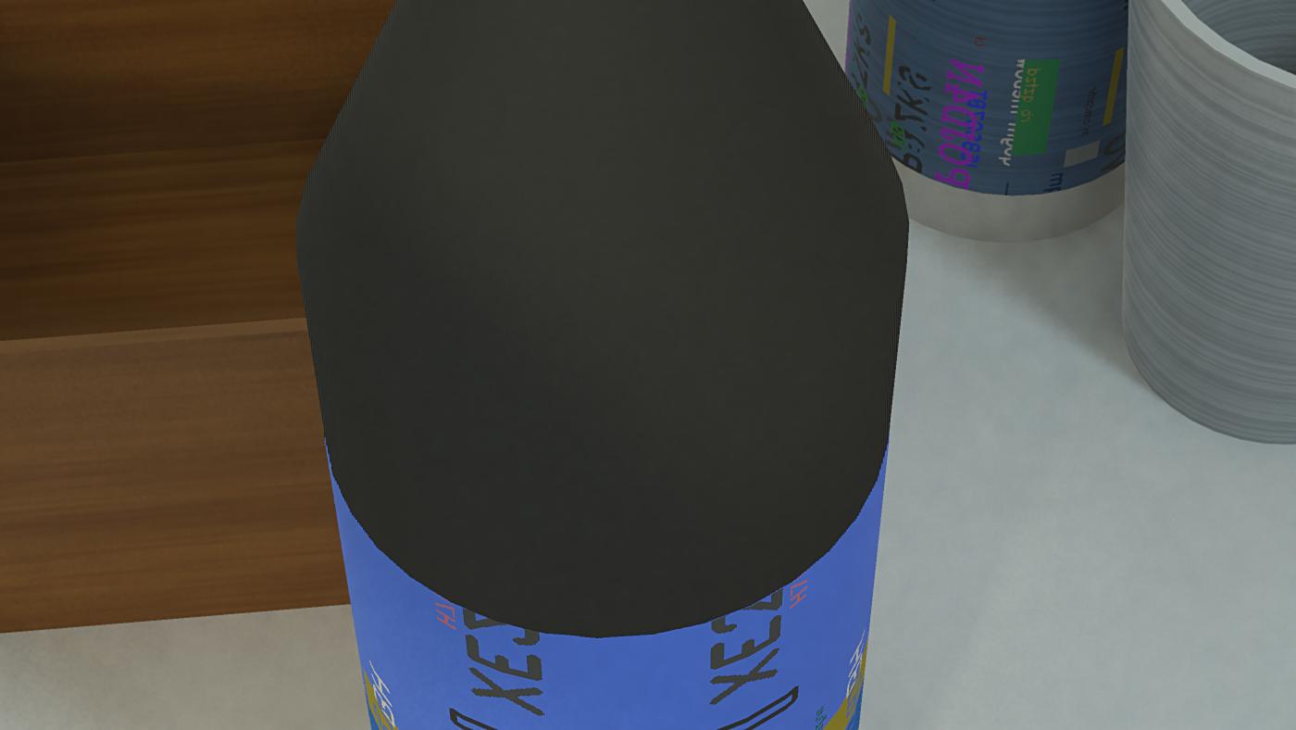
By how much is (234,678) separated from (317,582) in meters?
0.024

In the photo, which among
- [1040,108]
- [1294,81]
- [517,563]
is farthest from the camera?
[1040,108]

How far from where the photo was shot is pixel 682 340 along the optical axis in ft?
1.014

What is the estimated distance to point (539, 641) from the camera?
1.134ft

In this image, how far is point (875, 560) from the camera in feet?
1.253

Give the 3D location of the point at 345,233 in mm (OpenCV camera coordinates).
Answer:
(-36, -15, 321)

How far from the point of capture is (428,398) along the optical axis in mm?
317

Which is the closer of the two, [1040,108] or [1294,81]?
[1294,81]

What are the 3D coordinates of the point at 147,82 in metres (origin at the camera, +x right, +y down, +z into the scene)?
(-0.106, -0.060, 0.582)

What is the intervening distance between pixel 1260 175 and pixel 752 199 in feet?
0.660

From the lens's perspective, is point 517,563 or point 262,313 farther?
point 262,313

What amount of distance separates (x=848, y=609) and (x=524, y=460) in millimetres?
72

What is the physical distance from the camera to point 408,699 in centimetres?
37.7

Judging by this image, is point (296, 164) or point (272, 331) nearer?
point (272, 331)

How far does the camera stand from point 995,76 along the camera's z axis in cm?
54.6

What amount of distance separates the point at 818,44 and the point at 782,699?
0.097m

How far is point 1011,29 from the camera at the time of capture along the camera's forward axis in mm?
536

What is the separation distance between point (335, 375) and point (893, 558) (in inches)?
8.75

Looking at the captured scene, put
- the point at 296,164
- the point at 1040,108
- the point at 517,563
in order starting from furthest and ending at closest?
1. the point at 296,164
2. the point at 1040,108
3. the point at 517,563

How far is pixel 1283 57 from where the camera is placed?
1.807 feet

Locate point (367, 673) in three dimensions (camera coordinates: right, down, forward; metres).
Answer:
(-0.040, 0.044, 0.394)

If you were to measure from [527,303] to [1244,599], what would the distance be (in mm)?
260

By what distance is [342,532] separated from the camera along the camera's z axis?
36.8 centimetres
